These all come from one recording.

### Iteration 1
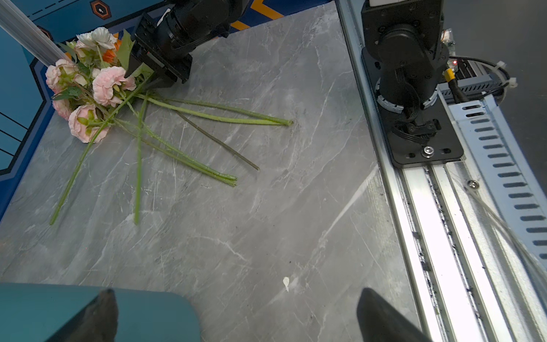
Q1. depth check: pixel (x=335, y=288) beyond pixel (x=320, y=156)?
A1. no

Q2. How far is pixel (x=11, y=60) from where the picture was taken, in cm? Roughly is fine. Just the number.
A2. 51

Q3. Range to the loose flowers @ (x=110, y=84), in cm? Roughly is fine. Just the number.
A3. 42

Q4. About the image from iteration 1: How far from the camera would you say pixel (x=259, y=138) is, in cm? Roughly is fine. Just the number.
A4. 39

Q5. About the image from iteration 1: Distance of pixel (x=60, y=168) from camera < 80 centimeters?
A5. yes


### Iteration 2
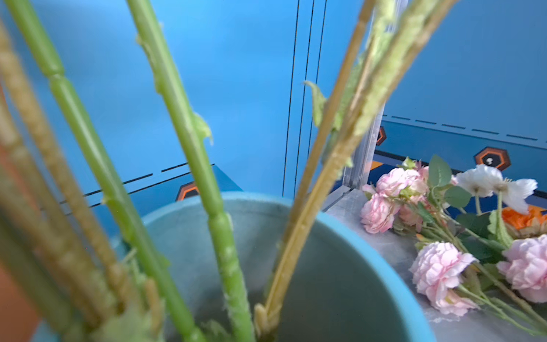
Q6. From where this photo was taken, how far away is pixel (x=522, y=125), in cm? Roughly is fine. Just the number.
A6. 47

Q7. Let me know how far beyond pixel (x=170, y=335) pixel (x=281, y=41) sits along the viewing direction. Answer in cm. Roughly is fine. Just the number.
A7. 26

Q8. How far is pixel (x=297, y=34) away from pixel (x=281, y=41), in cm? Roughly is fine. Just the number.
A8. 4

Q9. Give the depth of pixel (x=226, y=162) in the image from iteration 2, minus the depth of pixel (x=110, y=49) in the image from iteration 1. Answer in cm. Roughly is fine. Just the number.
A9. -16


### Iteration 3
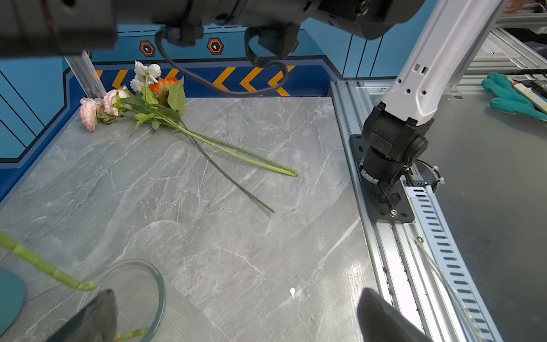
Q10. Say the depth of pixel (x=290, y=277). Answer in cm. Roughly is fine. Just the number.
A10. 39

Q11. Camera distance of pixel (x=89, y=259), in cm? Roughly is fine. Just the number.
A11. 38


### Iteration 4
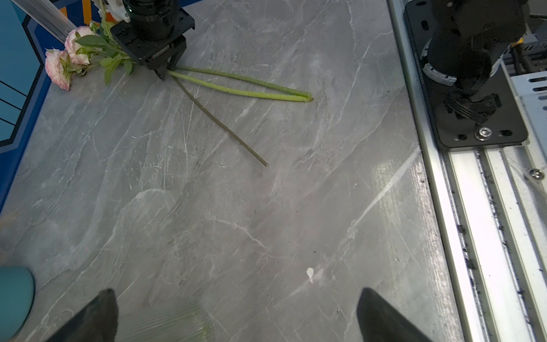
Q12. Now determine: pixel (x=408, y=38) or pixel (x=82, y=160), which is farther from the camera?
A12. pixel (x=82, y=160)

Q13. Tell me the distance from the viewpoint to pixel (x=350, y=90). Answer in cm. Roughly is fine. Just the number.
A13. 34

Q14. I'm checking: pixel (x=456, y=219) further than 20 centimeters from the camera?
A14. yes

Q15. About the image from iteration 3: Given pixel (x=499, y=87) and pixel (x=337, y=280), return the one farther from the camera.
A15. pixel (x=499, y=87)

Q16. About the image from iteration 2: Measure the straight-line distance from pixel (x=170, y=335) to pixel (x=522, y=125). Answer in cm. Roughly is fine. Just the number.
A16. 60

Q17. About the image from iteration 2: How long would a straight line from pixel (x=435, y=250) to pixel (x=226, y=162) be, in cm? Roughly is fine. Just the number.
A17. 27

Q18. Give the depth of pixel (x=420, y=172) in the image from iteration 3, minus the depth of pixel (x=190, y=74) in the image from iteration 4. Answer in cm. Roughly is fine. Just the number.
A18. 12

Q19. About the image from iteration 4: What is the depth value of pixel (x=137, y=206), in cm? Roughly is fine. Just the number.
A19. 35

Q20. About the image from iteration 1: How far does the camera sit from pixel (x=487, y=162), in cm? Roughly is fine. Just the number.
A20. 31

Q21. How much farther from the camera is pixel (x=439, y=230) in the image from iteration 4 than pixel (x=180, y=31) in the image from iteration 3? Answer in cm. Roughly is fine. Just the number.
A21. 17

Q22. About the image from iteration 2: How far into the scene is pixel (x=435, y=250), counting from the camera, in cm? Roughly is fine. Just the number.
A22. 34

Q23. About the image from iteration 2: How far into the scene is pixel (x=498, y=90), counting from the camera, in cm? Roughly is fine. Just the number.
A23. 48

